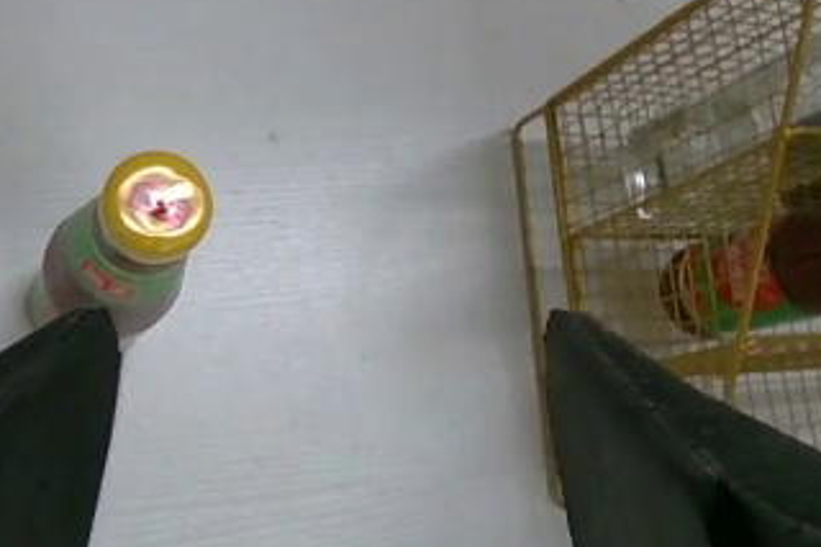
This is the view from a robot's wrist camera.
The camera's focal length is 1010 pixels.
end effector tip to the jar lid at <152, 201> distance: 161 mm
fingers to the sauce bottle at <119, 252> forward along the tool axis: 108 mm
left or right from the jaws to the sauce bottle at <119, 252>: left
